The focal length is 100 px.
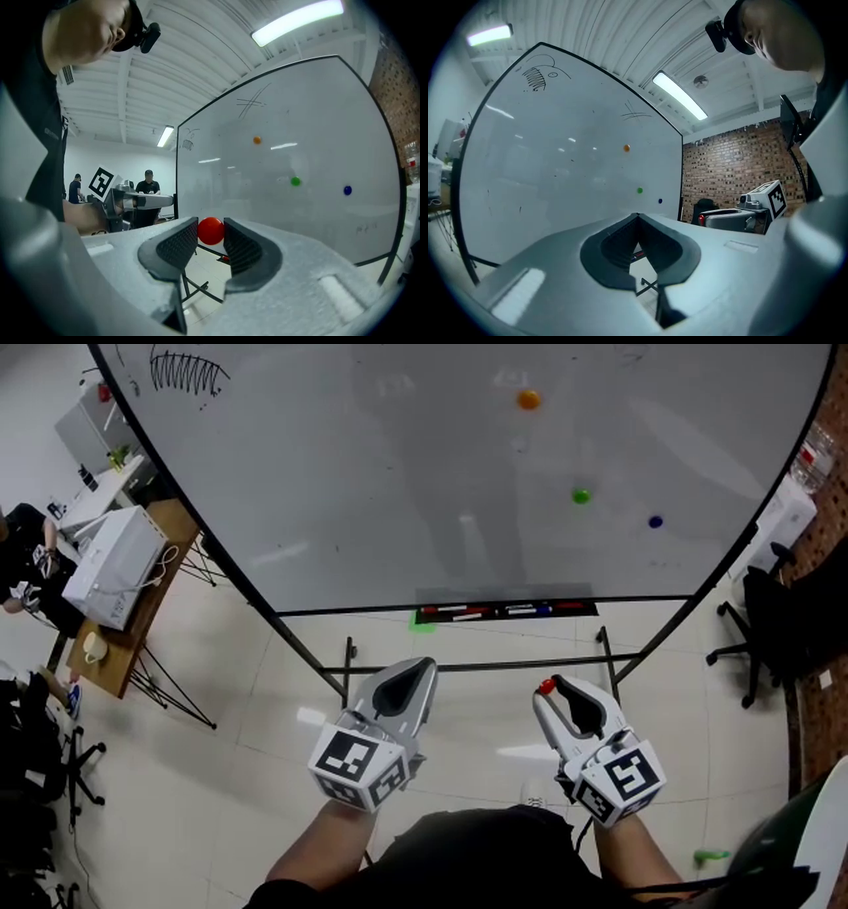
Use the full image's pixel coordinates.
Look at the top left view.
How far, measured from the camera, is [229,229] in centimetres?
9.1

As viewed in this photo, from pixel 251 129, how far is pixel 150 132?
3269 mm

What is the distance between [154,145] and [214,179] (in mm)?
3767

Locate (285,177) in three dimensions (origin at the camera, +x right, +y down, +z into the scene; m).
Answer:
(0.256, 0.030, 0.294)

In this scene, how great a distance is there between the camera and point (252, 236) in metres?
0.06

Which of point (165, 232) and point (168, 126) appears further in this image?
point (168, 126)

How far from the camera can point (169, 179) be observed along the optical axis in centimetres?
360.3

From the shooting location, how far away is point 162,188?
3363 millimetres

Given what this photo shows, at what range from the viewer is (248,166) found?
0.39 m

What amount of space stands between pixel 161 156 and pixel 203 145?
139.79 inches

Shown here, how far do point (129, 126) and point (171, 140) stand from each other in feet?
4.71

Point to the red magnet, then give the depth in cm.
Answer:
(211,232), 10.0 cm

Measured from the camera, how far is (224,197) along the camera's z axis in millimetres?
442

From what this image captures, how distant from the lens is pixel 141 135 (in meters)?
2.82

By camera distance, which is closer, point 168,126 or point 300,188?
point 300,188

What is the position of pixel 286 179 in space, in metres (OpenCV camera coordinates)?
(0.258, 0.036, 0.290)

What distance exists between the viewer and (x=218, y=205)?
0.46 m

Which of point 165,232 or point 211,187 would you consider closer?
point 165,232
